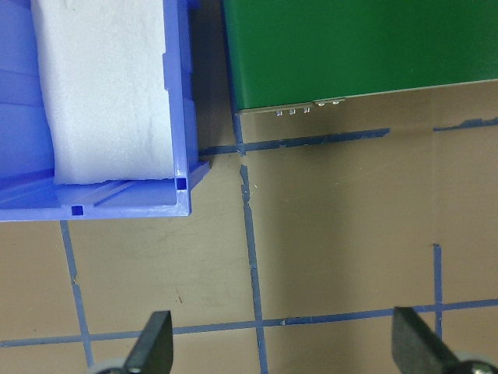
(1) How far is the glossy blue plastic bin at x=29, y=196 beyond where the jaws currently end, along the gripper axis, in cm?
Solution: 20.3 cm
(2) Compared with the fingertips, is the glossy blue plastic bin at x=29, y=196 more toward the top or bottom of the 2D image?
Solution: top
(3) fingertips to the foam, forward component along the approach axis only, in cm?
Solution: 25.5 cm
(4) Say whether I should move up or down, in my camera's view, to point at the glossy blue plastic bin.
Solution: up
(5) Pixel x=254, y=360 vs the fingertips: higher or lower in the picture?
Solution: lower
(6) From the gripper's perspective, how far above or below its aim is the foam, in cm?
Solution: 12.8 cm up
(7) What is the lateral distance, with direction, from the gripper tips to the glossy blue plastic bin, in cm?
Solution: 23.6 cm left
